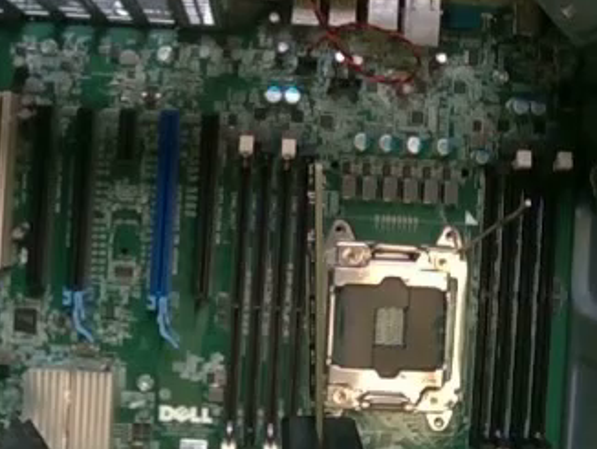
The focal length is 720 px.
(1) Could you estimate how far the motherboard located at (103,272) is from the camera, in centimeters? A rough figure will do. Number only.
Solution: 36
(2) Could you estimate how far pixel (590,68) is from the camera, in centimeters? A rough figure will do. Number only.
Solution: 36
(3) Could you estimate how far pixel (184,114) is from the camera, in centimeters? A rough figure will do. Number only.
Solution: 36
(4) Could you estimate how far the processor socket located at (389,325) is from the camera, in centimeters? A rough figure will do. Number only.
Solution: 37
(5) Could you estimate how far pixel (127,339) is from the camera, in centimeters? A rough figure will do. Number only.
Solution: 36
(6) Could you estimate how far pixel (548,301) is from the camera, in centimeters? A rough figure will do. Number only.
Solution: 37
